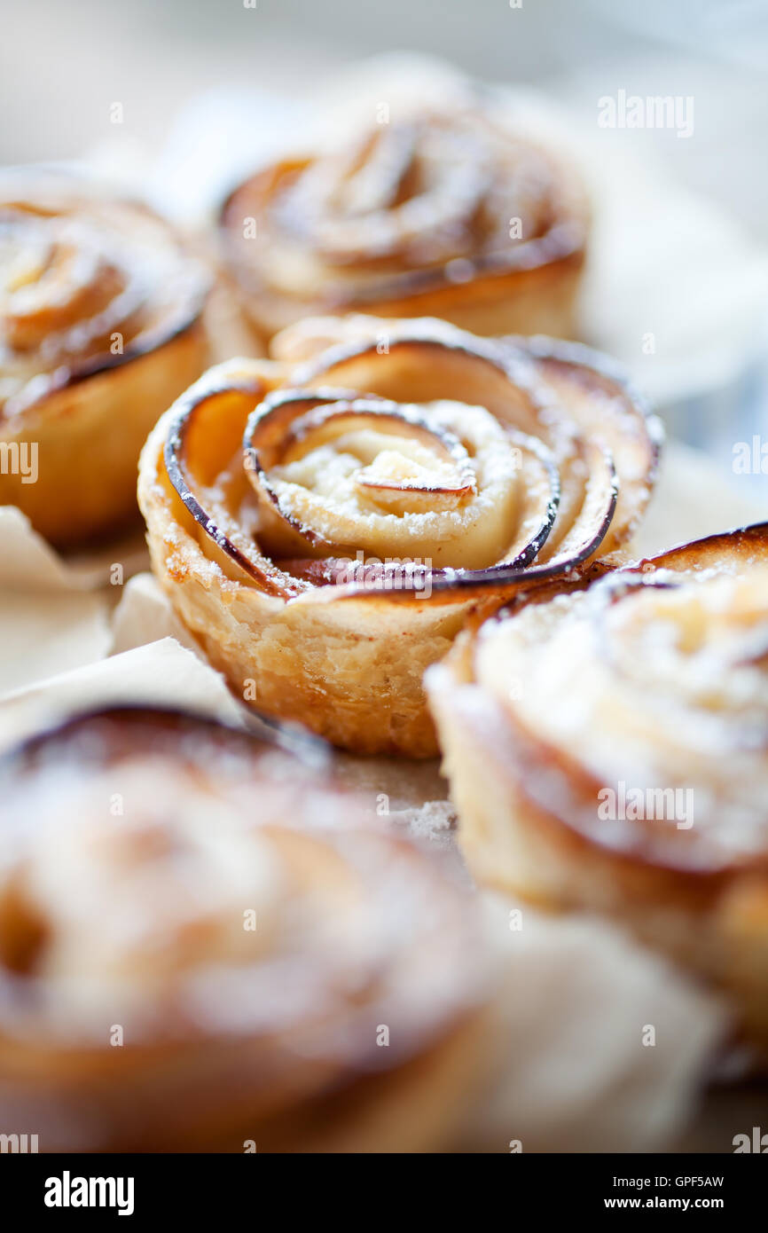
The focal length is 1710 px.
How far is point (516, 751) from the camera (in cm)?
20.0
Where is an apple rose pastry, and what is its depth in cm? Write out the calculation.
Location: (380, 511)
Edges: (173, 600), (635, 400)
Apparent size = sqrt((635 - 173)**2 + (600 - 400)**2) = 503 px
Real size ~ 7.2 cm
Distance = focal length * real size / apparent size = 1710 * 7.2 / 503 = 24.5 cm
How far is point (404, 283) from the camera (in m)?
0.315
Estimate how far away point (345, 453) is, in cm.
24.9
